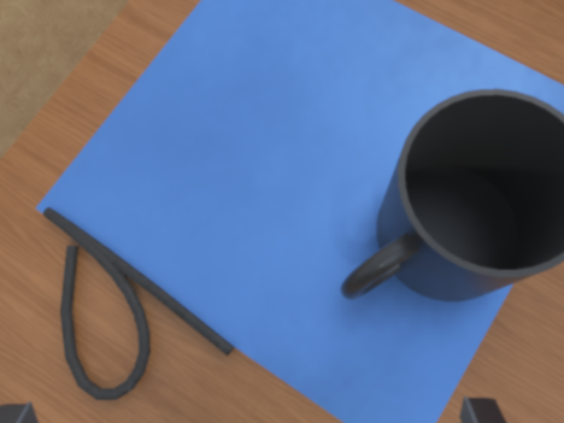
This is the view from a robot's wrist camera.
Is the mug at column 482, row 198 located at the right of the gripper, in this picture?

yep

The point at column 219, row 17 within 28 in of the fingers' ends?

yep

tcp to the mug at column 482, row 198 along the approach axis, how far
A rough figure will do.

18 cm

